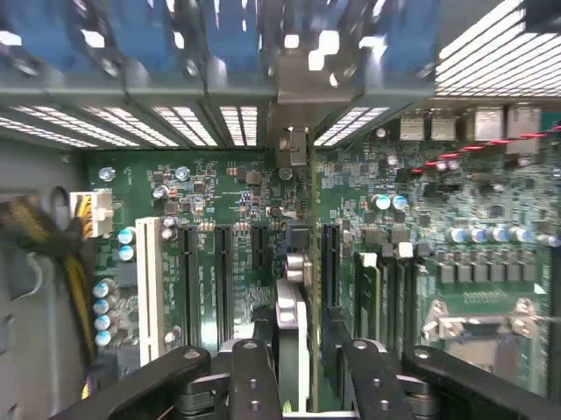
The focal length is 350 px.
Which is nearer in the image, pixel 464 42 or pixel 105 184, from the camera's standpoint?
pixel 464 42

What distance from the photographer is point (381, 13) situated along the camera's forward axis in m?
0.08

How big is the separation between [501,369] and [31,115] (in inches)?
10.66

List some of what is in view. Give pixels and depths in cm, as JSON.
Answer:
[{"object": "green board", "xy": [227, 189], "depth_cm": 19.6}]

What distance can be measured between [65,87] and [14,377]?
0.13 m

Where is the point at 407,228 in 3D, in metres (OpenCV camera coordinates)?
(0.076, 0.009, 0.204)

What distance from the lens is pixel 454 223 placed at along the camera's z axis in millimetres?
206

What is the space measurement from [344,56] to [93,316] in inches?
7.22

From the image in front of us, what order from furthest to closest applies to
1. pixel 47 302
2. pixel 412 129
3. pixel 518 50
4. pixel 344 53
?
pixel 412 129, pixel 47 302, pixel 518 50, pixel 344 53

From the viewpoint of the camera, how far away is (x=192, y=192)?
0.20m

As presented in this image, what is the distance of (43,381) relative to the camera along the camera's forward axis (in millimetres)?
160

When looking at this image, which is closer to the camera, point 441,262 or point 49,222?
point 49,222

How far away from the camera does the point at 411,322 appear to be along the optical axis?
0.20 metres

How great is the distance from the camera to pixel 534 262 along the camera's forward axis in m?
0.21

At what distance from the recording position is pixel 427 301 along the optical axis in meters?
0.21

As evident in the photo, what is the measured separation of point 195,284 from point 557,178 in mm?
227

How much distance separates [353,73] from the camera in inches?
3.59

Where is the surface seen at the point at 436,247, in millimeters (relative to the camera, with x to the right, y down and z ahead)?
(94, 20, 206)
